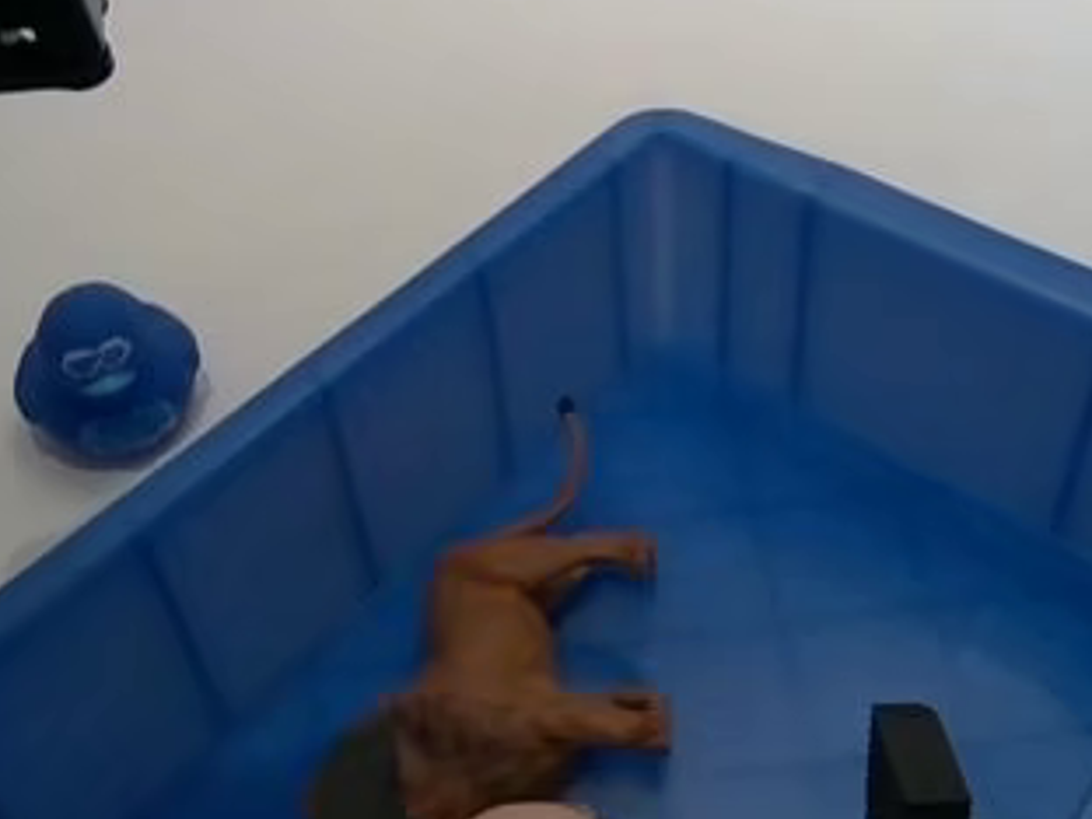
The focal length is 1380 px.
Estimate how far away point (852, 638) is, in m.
0.309
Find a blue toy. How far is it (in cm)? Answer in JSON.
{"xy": [106, 369], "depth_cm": 33.5}
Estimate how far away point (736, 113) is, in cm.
46.1
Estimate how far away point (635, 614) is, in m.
0.314
